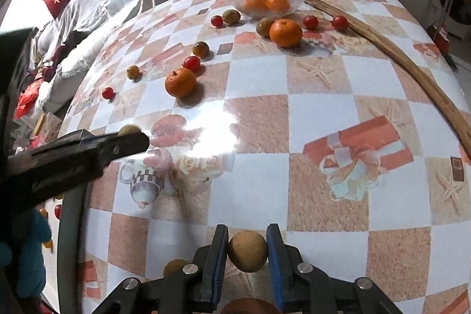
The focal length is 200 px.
Query: Where along the depth axis is the orange at <286, 33>, counting from the camera? Report lengths in millimetres. Answer in a sentence.
Result: In this image, the depth of the orange at <286, 33> is roughly 177 millimeters.
Query: Width of the brown fruit at <248, 246> please. Report lengths in millimetres. Answer in a sentence.
Result: To fit around the brown fruit at <248, 246>, the fingers should spread 24 millimeters.
